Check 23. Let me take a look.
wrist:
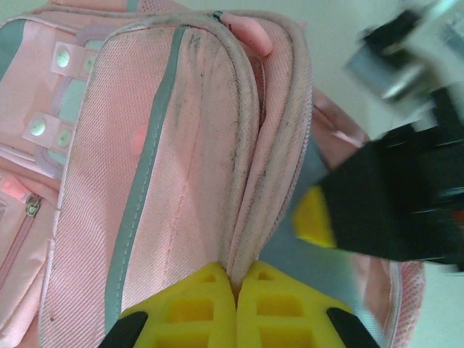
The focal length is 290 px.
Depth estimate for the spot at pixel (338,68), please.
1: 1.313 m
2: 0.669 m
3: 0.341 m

3

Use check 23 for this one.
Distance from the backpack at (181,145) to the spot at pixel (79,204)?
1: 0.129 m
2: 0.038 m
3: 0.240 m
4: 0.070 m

4

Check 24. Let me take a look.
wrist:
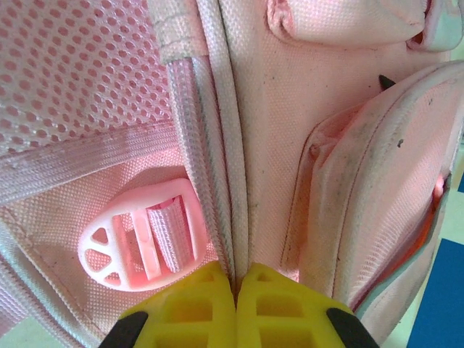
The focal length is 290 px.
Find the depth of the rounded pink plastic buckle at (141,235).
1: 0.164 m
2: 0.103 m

2

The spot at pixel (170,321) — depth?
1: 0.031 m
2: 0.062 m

2

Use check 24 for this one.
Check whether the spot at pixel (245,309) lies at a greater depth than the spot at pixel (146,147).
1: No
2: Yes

1

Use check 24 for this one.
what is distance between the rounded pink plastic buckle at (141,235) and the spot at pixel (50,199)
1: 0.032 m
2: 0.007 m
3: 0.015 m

1

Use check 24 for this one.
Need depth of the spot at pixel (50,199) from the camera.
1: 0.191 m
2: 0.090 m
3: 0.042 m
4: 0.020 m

2

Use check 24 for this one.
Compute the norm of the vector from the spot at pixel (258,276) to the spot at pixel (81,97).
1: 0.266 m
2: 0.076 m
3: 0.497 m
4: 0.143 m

2

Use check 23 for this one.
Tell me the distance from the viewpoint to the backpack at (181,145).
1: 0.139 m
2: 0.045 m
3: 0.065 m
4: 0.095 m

1

